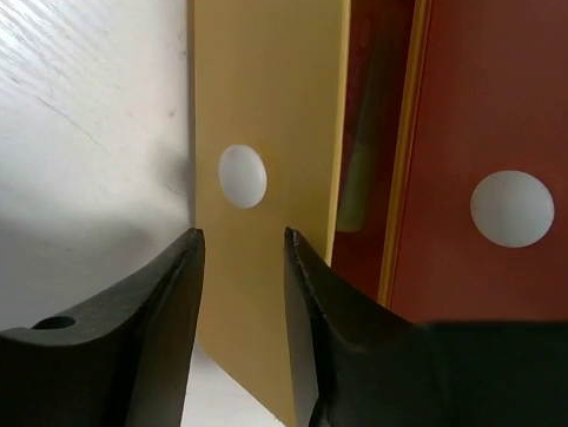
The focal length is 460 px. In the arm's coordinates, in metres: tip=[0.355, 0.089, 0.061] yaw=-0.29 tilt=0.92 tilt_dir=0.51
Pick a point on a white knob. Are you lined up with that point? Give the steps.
White knob: at (240, 176)
Spot straight below the gripper: (162, 204)
Offset right in the image ≈ 0.008 m
Offset up in the image ≈ 0.017 m
Image right, in the arm's axes = (cos(yaw), sin(yaw)) = (cos(-0.29), sin(-0.29)) = (0.958, -0.286)
Image up, in the arm's axes = (-sin(yaw), cos(yaw)) = (0.286, 0.958)
Move = offset right * image right + offset up * image up = 0.008 * (0.958, -0.286) + 0.017 * (0.286, 0.958) = (0.013, 0.014) m
Goal = tip + move = (0.355, 0.089) + (0.013, 0.014) = (0.368, 0.103) m
Length of the move = sqrt(0.013^2 + 0.014^2) = 0.019 m
Lined up (within 0.02 m)? 0.019 < 0.02, so yes
